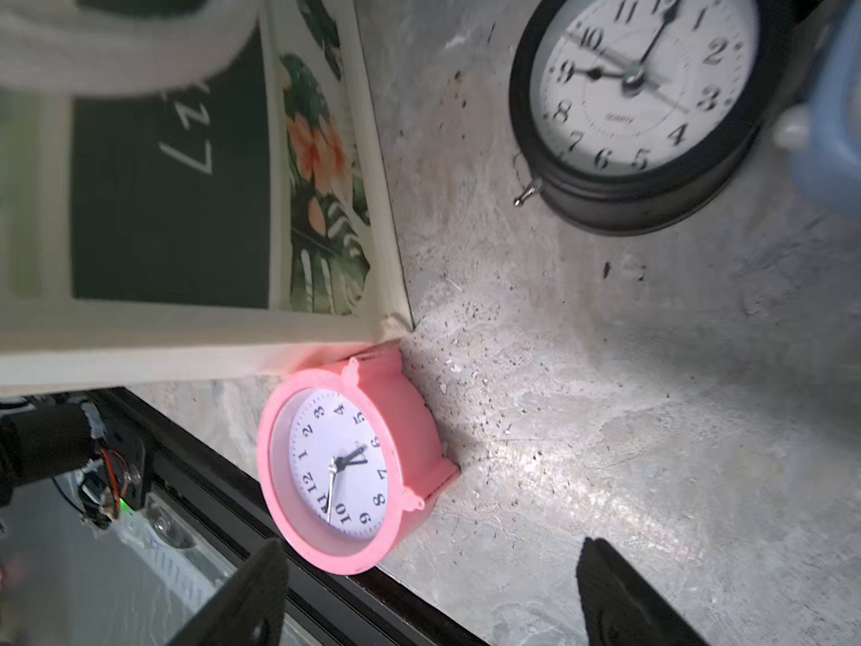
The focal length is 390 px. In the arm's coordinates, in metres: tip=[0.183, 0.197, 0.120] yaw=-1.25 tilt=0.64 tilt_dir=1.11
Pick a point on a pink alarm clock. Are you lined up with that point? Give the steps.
Pink alarm clock: at (341, 477)
Spot straight below the gripper: (536, 441)
Error right in the picture ≈ -0.105 m
Error up in the picture ≈ -0.028 m
Picture right, in the arm's axes = (cos(yaw), sin(yaw)) = (cos(-1.25), sin(-1.25)) = (0.315, -0.949)
Picture up, in the arm's axes = (-sin(yaw), cos(yaw)) = (0.949, 0.315)
Move = error right × picture right + error up × picture up = -0.105 × (0.315, -0.949) + (-0.028) × (0.949, 0.315) = (-0.060, 0.091) m
New position = tip + move = (0.183, 0.197) + (-0.060, 0.091) = (0.123, 0.288) m
Length of the move = √((-0.060)² + 0.091²) = 0.109 m
Lined up (within 0.02 m)? 0.109 ≥ 0.02, so no
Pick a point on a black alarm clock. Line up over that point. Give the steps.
Black alarm clock: at (637, 91)
Spot straight below the gripper: (536, 441)
Error right in the picture ≈ 0.043 m
Error up in the picture ≈ 0.131 m
Picture right, in the arm's axes = (cos(yaw), sin(yaw)) = (cos(-1.25), sin(-1.25)) = (0.315, -0.949)
Picture up, in the arm's axes = (-sin(yaw), cos(yaw)) = (0.949, 0.315)
Move = error right × picture right + error up × picture up = 0.043 × (0.315, -0.949) + 0.131 × (0.949, 0.315) = (0.138, 0.000) m
New position = tip + move = (0.183, 0.197) + (0.138, 0.000) = (0.321, 0.197) m
Length of the move = √(0.138² + 0.000²) = 0.138 m
Lined up before the move (within 0.02 m)? 0.138 ≥ 0.02, so no
